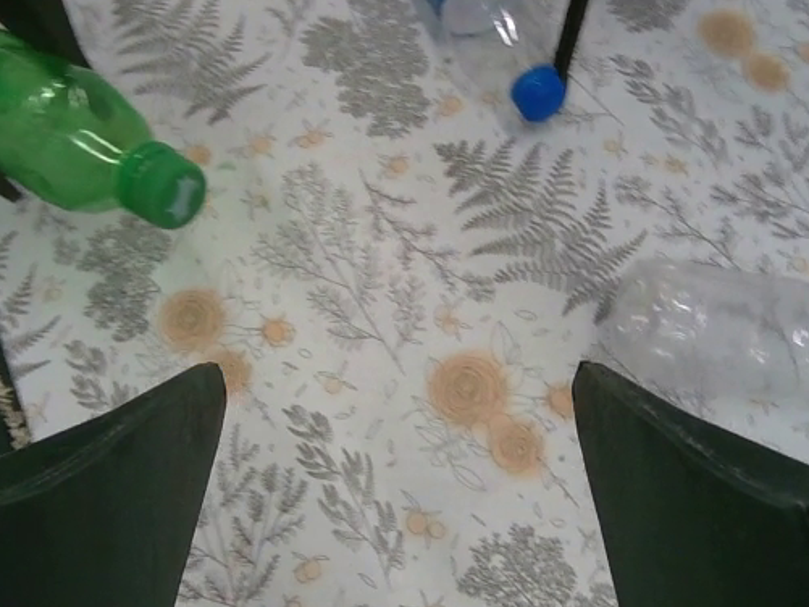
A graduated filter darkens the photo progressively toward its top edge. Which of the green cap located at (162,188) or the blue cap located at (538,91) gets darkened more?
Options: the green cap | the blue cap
the blue cap

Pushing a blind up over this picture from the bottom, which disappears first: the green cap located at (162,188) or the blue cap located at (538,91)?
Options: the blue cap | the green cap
the green cap

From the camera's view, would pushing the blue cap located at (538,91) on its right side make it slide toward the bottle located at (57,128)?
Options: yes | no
yes

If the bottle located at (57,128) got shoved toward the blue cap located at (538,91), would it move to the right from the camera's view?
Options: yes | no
yes

